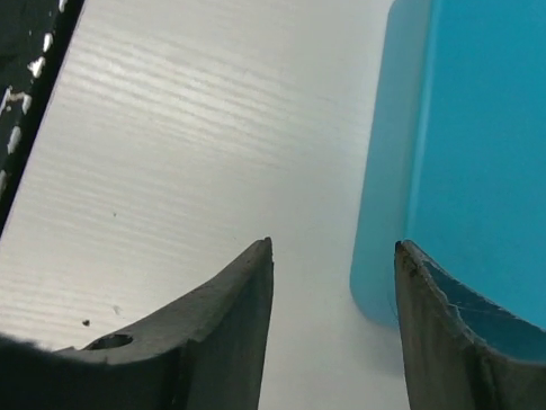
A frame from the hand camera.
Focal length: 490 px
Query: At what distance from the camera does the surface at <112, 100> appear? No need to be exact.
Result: 9in
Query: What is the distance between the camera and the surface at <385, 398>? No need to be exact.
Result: 9in
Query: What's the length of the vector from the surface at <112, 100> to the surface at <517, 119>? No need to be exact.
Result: 7in
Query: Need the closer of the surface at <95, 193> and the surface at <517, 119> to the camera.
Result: the surface at <517, 119>
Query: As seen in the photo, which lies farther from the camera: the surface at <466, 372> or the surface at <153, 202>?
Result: the surface at <153, 202>
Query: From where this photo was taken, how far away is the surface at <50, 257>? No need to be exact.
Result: 9in
